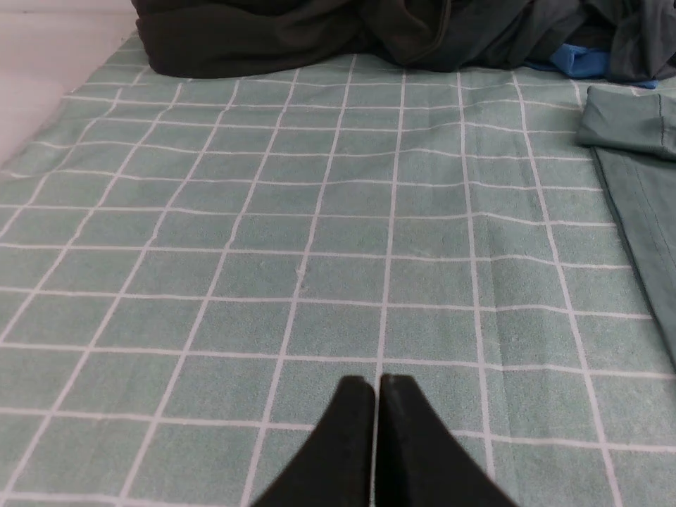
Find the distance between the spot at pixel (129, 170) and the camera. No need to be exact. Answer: 45 cm.
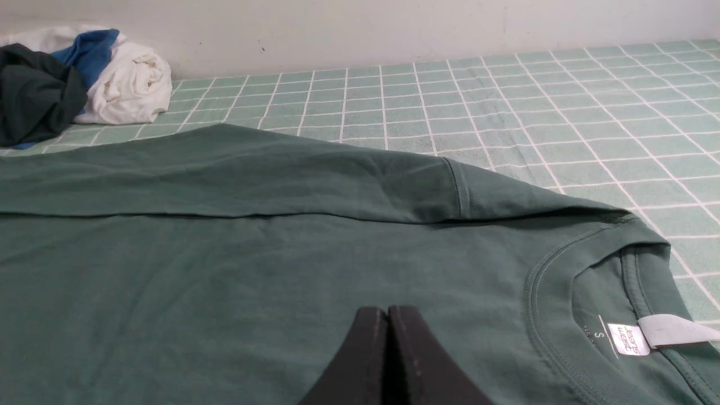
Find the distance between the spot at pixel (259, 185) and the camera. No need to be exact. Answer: 46 cm.
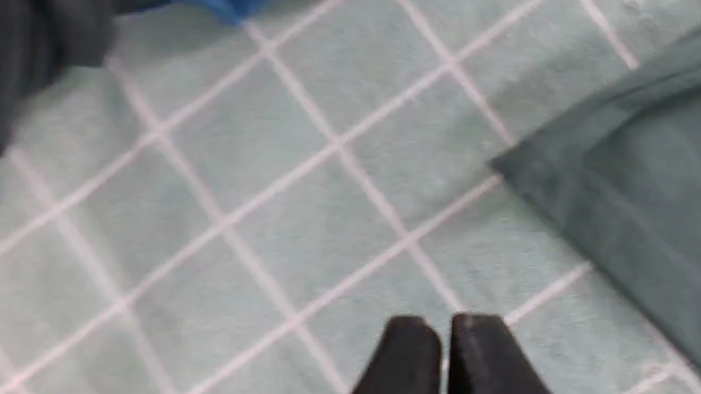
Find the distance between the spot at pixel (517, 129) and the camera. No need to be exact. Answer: 30 cm.
